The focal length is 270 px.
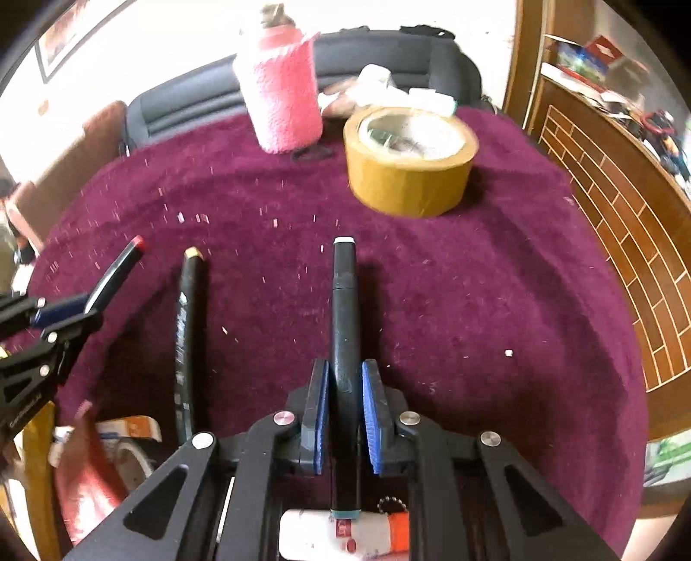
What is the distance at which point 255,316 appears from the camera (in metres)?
0.164

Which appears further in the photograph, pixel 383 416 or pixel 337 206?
pixel 337 206

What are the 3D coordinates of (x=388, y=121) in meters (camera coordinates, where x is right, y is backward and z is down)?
(0.041, -0.192, -0.153)

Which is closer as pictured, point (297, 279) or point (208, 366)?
point (208, 366)

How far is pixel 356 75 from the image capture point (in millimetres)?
842

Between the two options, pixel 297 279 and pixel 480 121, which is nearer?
pixel 297 279

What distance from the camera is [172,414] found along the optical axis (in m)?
0.133

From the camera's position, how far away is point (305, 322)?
0.522 feet

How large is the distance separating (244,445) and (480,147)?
33.4cm

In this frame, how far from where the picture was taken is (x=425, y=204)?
18.3cm

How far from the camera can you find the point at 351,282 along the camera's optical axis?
0.133 m

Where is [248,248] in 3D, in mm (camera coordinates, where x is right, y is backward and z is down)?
(-72, -194, -38)

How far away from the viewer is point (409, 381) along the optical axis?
5.37 inches

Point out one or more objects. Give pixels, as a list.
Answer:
- white tube (341,533)

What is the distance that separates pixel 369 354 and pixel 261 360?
63mm

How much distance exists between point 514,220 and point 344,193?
147 millimetres

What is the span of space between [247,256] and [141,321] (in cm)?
10.5

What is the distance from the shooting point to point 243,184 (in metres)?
0.237
